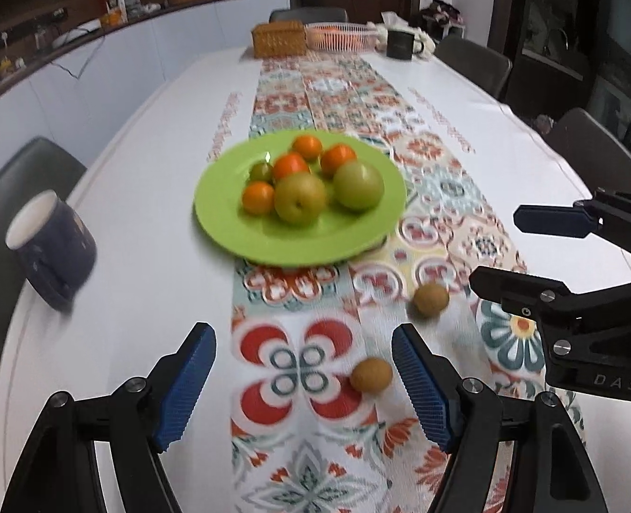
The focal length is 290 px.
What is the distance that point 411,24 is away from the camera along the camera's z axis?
1.623m

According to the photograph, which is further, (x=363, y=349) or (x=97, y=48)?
(x=97, y=48)

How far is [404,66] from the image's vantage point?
2.223ft

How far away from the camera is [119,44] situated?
912 millimetres

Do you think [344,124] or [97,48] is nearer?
[344,124]

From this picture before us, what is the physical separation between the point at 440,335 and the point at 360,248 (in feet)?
0.315

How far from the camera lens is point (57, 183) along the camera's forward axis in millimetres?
339

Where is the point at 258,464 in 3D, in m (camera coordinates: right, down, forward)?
(-0.035, 0.136, 0.153)

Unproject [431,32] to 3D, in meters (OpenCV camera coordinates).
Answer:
(0.858, -1.607, 1.527)

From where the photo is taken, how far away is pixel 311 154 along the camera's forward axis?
0.324m

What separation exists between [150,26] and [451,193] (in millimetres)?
1955

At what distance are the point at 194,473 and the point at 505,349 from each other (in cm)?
25.4

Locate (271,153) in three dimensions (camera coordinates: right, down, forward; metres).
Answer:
(-0.053, -0.127, 0.341)

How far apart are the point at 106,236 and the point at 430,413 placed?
35.3 centimetres

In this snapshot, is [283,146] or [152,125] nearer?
[283,146]

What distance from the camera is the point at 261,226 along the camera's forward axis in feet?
0.892

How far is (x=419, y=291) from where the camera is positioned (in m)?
0.214

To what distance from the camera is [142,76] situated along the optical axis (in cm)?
118.9

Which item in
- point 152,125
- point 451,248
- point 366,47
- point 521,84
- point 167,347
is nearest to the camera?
point 167,347

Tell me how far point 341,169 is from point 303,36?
705mm

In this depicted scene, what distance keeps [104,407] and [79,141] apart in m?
1.229

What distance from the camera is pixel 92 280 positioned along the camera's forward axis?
0.240m

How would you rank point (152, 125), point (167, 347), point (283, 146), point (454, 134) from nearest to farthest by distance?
point (167, 347) → point (283, 146) → point (454, 134) → point (152, 125)
